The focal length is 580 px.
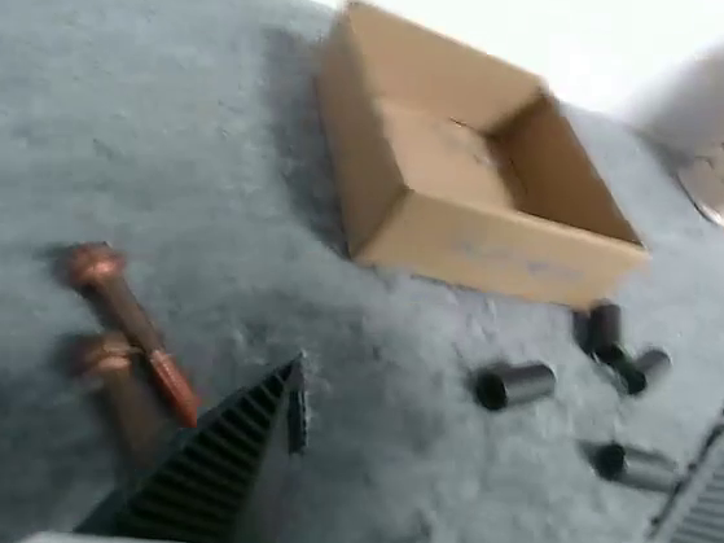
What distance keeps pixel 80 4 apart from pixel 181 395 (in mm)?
223

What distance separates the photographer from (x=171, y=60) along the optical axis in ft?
1.001

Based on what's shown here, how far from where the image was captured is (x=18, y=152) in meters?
0.222

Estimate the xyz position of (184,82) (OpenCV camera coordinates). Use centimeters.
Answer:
(-9.1, -9.6, 29.8)

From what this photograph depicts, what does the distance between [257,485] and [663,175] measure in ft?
1.883

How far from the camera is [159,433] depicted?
0.592 feet

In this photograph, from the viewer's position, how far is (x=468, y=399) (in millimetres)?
257

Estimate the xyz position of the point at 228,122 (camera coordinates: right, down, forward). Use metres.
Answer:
(-0.068, -0.075, 0.296)

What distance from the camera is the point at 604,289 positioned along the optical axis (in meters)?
0.324

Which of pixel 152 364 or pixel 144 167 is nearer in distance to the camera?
pixel 152 364

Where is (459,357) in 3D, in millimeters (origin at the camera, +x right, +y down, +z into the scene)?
(45, 40, 271)

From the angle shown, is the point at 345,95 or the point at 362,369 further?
the point at 345,95

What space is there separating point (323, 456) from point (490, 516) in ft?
0.234

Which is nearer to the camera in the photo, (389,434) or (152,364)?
(152,364)

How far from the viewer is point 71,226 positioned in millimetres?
212

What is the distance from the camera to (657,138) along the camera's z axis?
625 millimetres

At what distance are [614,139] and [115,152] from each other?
47.1 cm

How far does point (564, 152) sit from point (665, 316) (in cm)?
12.9

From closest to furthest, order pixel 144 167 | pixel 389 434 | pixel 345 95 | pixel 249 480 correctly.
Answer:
pixel 249 480
pixel 389 434
pixel 144 167
pixel 345 95

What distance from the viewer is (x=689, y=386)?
35.2 cm

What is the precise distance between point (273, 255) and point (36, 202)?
9.3cm

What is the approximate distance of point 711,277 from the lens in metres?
0.469

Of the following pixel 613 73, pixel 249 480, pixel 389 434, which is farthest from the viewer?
pixel 613 73
